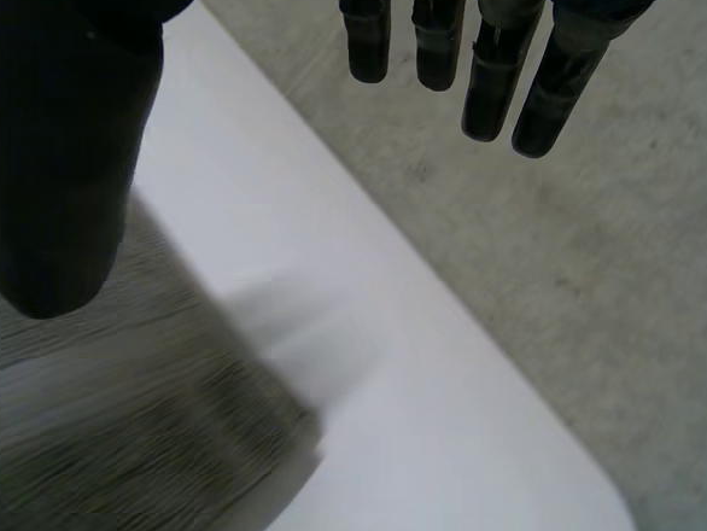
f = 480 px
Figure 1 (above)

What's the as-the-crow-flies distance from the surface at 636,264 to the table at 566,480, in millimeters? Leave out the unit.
233
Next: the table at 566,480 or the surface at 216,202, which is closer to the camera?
surface at 216,202
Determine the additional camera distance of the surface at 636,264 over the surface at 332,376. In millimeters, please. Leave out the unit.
182
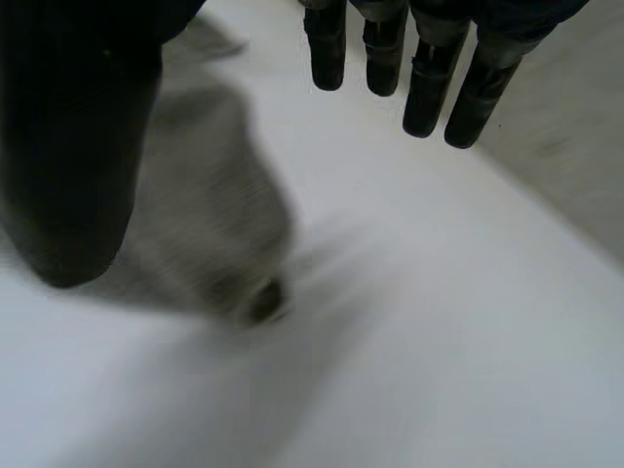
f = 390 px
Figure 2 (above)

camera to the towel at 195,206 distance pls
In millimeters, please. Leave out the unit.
272
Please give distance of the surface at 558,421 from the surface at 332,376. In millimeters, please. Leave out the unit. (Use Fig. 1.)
363
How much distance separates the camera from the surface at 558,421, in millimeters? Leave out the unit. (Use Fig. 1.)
557
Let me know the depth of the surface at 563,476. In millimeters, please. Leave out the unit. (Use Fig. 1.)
473
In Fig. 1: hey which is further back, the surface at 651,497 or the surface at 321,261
surface at 651,497
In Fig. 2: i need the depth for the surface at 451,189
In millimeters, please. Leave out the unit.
478
